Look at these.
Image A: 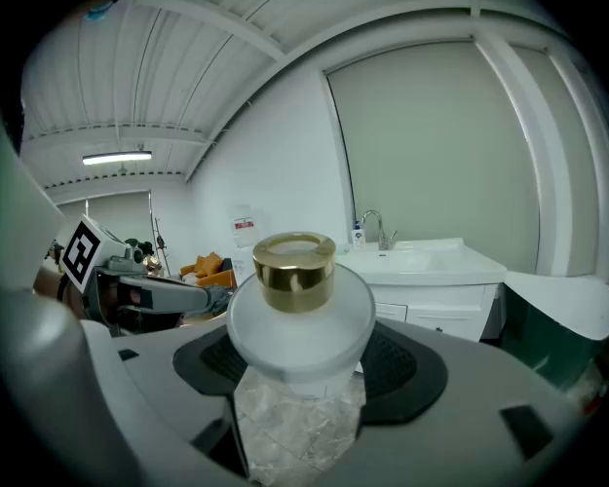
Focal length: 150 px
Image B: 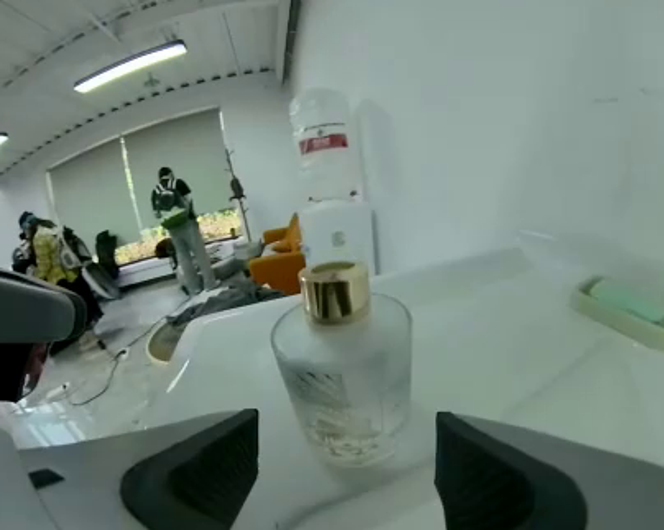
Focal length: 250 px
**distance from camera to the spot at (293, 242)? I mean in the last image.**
Around 2.481 m

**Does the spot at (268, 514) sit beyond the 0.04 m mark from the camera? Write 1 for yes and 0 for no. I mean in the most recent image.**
1

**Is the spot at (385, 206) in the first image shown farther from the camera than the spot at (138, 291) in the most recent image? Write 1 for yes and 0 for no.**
0

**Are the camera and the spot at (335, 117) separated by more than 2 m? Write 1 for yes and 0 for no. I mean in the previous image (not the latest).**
0

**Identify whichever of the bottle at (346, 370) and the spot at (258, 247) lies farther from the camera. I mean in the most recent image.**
The spot at (258, 247)

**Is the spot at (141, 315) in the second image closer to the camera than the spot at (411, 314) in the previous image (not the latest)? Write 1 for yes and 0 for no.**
0

